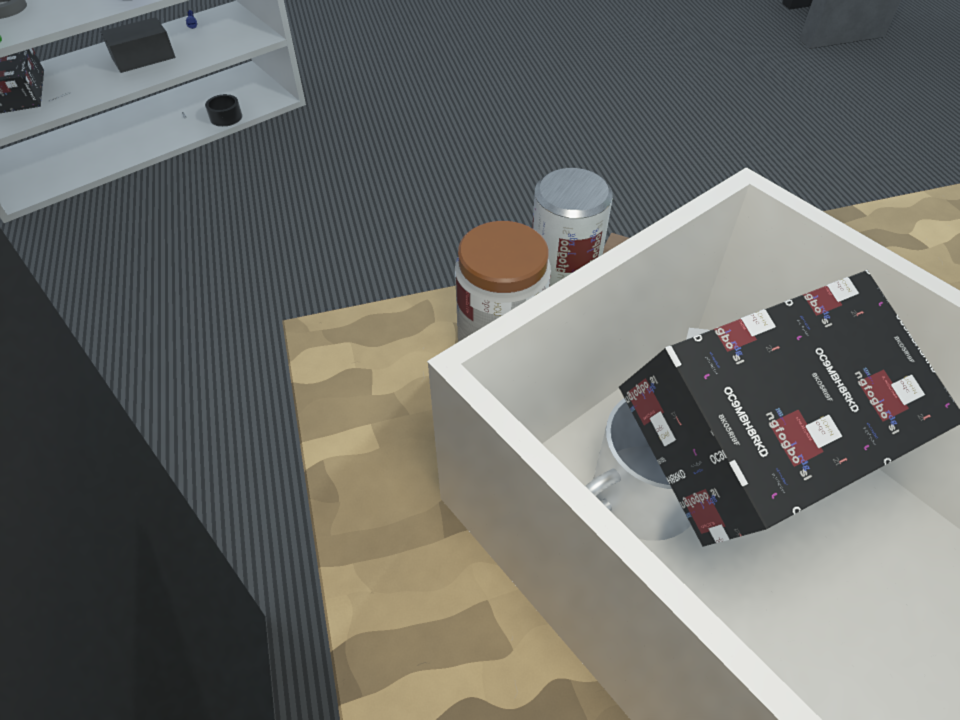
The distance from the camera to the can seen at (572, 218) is 22.9 inches.
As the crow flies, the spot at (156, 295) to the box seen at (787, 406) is 62.1 inches.
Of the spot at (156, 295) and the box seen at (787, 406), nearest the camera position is the box seen at (787, 406).
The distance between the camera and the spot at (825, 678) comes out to 18.3 inches.
